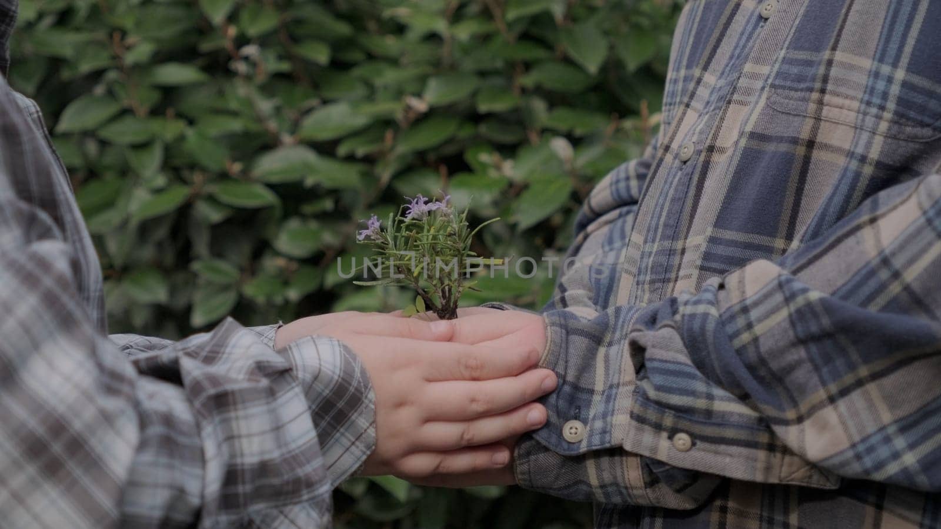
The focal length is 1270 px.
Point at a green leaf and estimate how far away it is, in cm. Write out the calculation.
Pixel: (331, 122)
Endpoints: (297, 129), (369, 117)
Size in the image = √((369 − 297)² + (129 − 117)²) = 73 px
Actual size ≈ 6.9 cm
Distance = focal length × actual size / size in the image = 1270 × 6.9 / 73 = 120.0 cm
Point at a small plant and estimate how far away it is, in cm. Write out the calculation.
Pixel: (426, 253)
Endpoints: (373, 216), (474, 289)
Size in the image = √((474 − 373)² + (289 − 216)²) = 125 px
Actual size ≈ 7.1 cm
Distance = focal length × actual size / size in the image = 1270 × 7.1 / 125 = 72.1 cm
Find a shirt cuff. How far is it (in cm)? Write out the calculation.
Pixel: (336, 401)
Endpoints: (315, 337), (355, 471)
Size in the image = √((355 − 315)² + (471 − 337)²) = 140 px
Actual size ≈ 7.3 cm
Distance = focal length × actual size / size in the image = 1270 × 7.3 / 140 = 66.2 cm
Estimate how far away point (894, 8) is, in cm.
67.9
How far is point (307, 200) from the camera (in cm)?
125.1
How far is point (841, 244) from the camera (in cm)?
64.4
